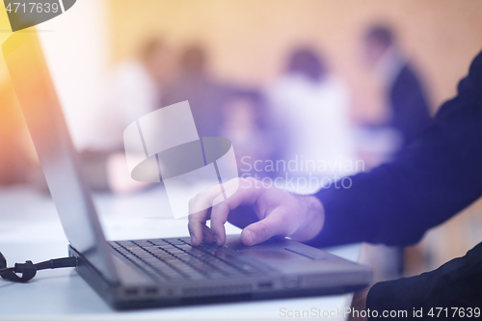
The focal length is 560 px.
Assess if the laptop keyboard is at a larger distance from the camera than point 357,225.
No
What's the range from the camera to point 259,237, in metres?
0.71
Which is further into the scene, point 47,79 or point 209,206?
point 209,206
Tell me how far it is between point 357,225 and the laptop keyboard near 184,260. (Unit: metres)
0.38
